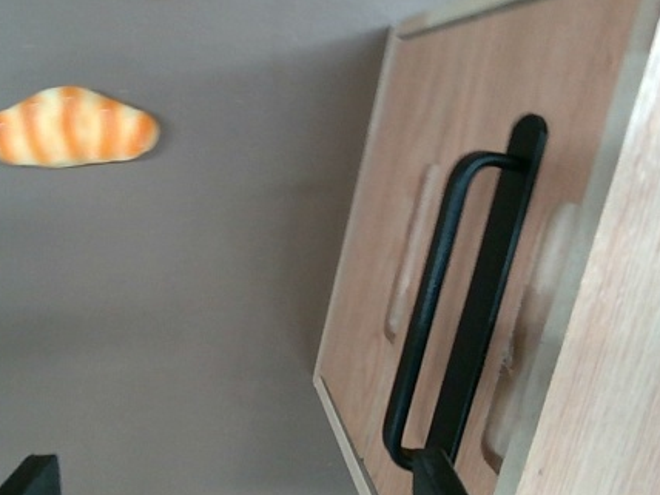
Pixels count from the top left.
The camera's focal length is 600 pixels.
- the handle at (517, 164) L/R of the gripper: right
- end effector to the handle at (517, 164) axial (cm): 14
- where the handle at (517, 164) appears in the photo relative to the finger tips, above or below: above
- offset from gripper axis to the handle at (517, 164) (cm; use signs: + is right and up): 13, 7
